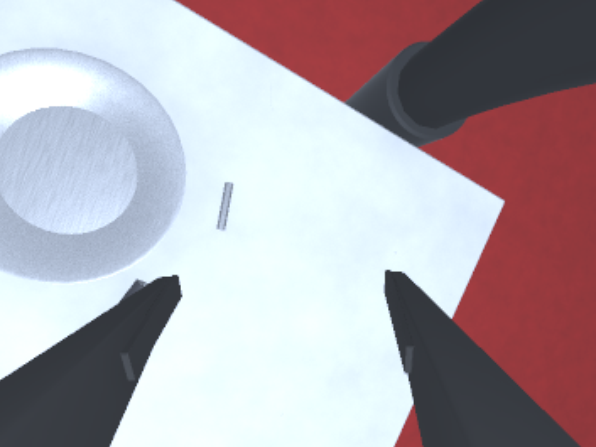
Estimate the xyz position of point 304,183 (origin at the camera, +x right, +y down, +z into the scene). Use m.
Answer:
(0.008, -0.036, 0.391)

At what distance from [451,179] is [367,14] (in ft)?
3.475

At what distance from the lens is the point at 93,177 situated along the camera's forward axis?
355 mm

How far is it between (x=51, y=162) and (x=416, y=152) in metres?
0.312

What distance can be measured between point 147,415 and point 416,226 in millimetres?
297

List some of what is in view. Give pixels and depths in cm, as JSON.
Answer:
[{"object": "plate", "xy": [53, 166], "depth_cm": 35.0}]

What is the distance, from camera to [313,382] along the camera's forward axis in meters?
0.393

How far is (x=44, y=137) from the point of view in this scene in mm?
349

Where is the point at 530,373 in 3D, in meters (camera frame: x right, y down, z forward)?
(0.837, 0.538, 1.425)

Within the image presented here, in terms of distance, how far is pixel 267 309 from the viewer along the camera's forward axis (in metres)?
0.385

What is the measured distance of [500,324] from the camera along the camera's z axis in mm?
1400

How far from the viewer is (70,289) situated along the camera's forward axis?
35.6 cm

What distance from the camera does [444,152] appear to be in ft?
4.441

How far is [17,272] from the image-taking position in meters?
0.334
